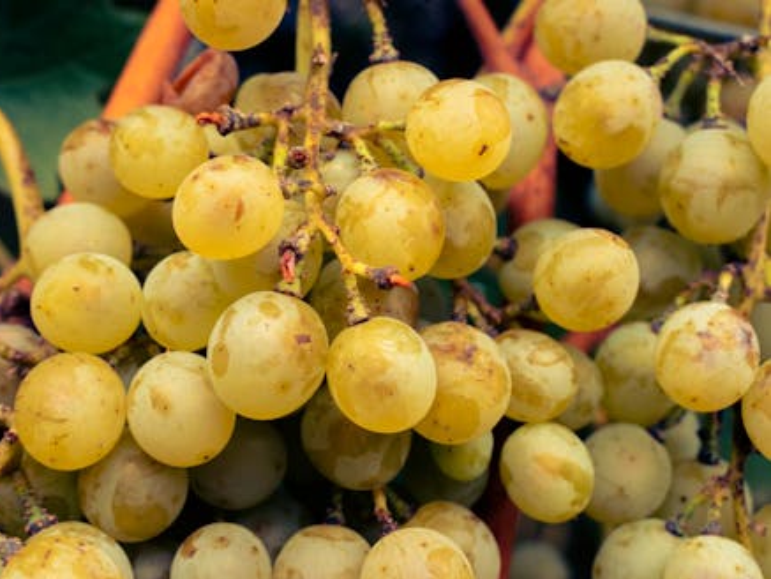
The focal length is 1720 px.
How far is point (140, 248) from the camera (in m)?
0.28
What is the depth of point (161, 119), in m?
0.26
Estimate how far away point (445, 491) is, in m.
0.26
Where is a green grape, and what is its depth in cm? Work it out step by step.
Position in the image: (267, 355)
Edge pixels: (244, 415), (288, 297)
Size in the image = √((288 - 244)² + (415 - 297)²) = 126 px
Physical size ≈ 1.6 cm
Distance from the camera = focal length × physical size / size in the image = 1720 × 1.6 / 126 = 21.8 cm
